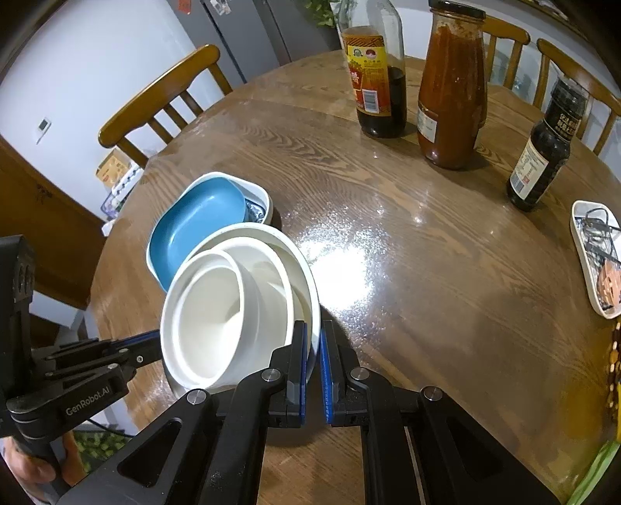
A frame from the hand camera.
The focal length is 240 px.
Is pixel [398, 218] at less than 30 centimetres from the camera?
Yes
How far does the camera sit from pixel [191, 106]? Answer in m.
Maybe 0.557 metres.
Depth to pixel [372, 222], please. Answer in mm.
Estimated at 216 millimetres.
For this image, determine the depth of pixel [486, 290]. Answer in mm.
Looks like 163 millimetres.
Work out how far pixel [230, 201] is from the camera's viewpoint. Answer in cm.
Approximately 24.8 centimetres.
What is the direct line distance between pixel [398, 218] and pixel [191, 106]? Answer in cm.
Close to 72.2 centimetres.
